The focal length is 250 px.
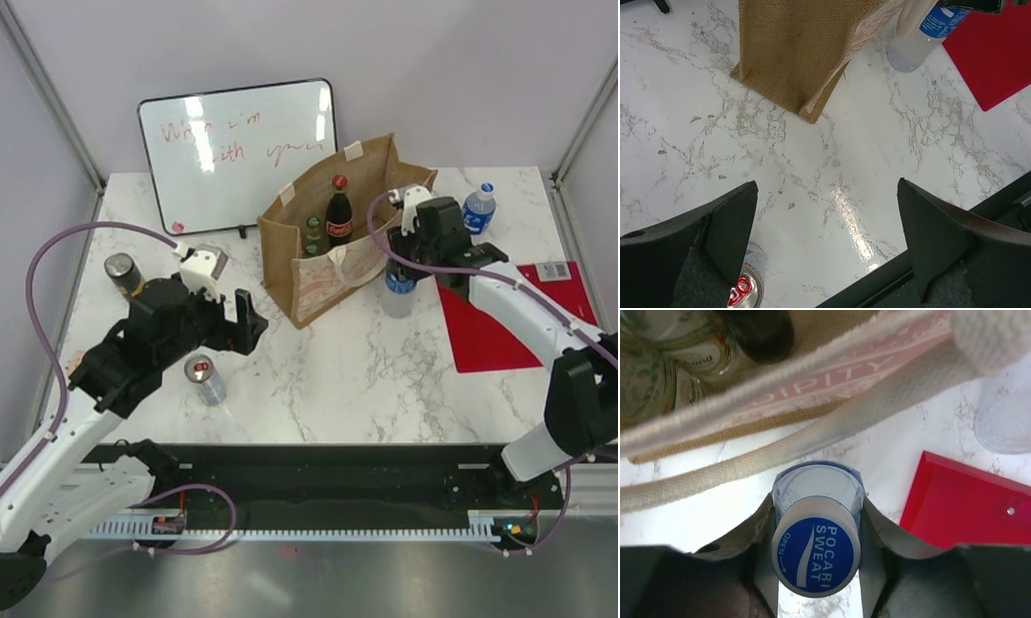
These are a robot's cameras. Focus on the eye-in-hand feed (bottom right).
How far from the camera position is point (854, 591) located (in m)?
0.067

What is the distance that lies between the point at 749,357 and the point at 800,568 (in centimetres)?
25.5

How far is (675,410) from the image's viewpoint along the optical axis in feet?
0.695

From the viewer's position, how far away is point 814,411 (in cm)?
28.4

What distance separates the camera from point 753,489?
0.940 feet

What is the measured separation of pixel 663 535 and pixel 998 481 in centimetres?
38.9

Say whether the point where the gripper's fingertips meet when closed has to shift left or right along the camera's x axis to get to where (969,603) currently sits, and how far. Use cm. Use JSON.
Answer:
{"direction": "right", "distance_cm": 1.9}

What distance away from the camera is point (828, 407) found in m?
0.283

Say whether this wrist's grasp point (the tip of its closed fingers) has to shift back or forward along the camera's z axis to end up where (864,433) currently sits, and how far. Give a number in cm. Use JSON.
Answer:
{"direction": "forward", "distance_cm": 13.7}

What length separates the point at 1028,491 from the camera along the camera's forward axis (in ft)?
0.936

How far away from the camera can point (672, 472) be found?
0.285 m

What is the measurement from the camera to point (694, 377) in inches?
9.87

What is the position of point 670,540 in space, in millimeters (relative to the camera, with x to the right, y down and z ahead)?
(-177, 88, 287)

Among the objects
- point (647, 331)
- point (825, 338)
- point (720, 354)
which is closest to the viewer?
point (647, 331)

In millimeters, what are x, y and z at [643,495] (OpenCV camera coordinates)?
(-102, 17, 139)

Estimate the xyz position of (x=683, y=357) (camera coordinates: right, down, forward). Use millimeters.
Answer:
(-123, -93, 217)

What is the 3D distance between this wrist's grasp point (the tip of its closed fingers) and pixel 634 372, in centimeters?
15.7

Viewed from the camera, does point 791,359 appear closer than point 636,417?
No

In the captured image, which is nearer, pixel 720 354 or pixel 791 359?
pixel 720 354

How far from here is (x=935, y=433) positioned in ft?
0.943

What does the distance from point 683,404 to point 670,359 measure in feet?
0.123

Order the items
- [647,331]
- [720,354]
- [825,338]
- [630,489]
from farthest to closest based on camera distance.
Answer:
[825,338]
[720,354]
[647,331]
[630,489]

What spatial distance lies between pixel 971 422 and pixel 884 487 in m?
0.126

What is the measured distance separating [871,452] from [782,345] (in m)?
0.149

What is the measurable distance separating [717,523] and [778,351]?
0.202 m

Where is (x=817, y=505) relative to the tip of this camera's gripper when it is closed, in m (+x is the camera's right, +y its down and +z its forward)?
(-0.001, -0.007, -0.061)
